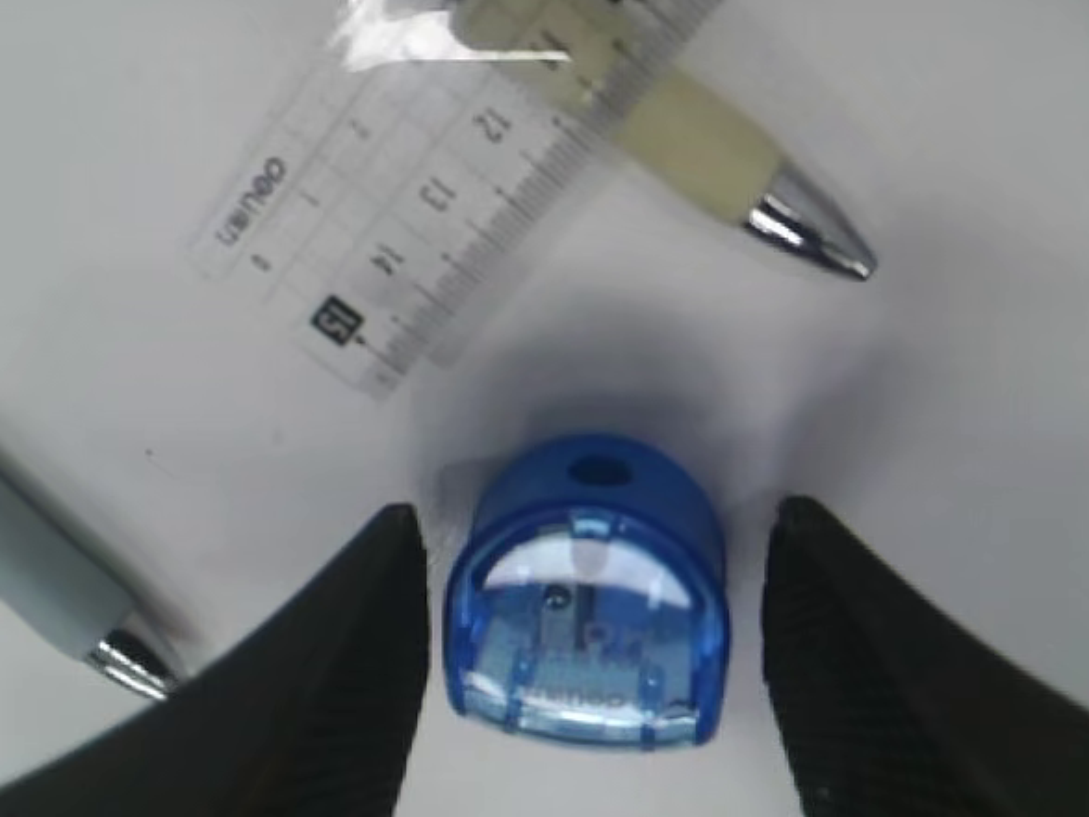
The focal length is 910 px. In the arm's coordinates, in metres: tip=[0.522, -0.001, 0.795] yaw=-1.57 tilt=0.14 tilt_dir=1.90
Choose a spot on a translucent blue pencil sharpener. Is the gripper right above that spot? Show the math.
Translucent blue pencil sharpener: pixel (589, 600)
Going straight down, the gripper lands at: (588, 527)
Gap right in the image ~ 0.001 m
Gap up in the image ~ -0.003 m
Image right, in the arm's axes = (cos(yaw), sin(yaw)) = (cos(-1.57), sin(-1.57)) = (0.001, -1.000)
Image up, in the arm's axes = (-sin(yaw), cos(yaw)) = (1.000, 0.001)
Move = gap right * image right + gap up * image up = 0.001 * (0.001, -1.000) + (-0.003) * (1.000, 0.001) = (-0.003, -0.001) m
Target = tip + move = (0.522, -0.001) + (-0.003, -0.001) = (0.519, -0.002) m
Length of the move = sqrt((-0.003)**2 + (-0.001)**2) = 0.003 m
Lined up (within 0.02 m)? 0.003 < 0.02, so yes
